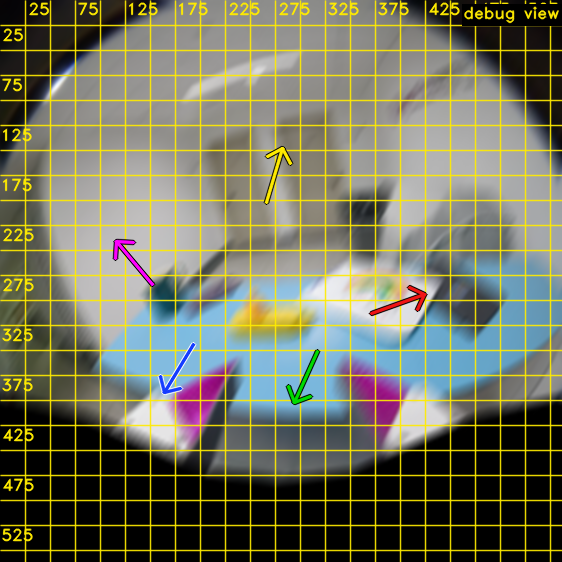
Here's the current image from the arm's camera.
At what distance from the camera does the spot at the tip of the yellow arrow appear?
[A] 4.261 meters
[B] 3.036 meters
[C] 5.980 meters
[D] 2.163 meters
[B] 3.036 meters
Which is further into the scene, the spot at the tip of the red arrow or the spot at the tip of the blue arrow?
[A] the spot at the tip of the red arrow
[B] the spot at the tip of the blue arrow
[A] the spot at the tip of the red arrow
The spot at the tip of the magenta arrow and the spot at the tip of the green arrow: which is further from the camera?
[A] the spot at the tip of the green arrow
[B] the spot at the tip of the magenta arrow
[B] the spot at the tip of the magenta arrow
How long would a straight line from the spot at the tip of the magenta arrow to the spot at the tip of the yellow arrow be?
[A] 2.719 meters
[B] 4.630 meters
[A] 2.719 meters
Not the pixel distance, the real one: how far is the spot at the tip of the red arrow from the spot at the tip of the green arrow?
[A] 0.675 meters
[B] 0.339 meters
[B] 0.339 meters
